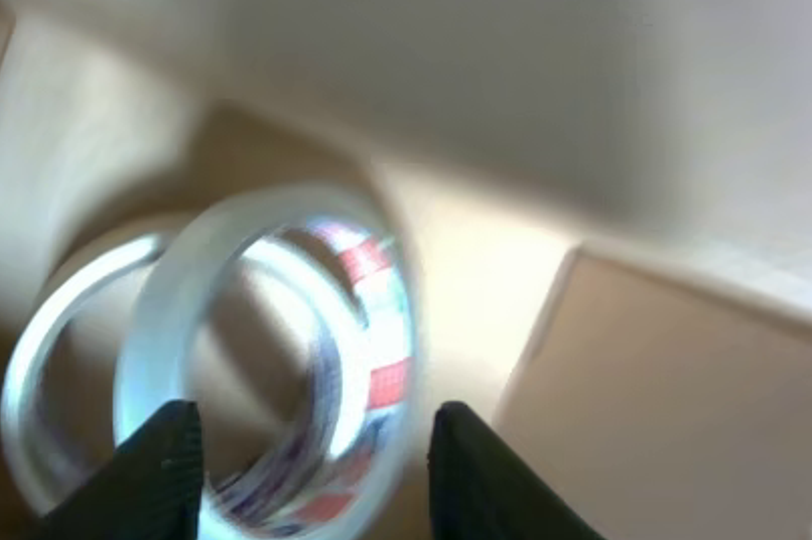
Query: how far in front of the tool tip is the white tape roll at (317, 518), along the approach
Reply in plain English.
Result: Approx. 0.040m.
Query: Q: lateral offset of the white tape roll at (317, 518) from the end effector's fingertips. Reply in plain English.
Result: Around 0.002m to the right.
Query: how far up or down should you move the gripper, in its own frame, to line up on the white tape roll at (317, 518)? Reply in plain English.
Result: Estimate: 0.069m down.
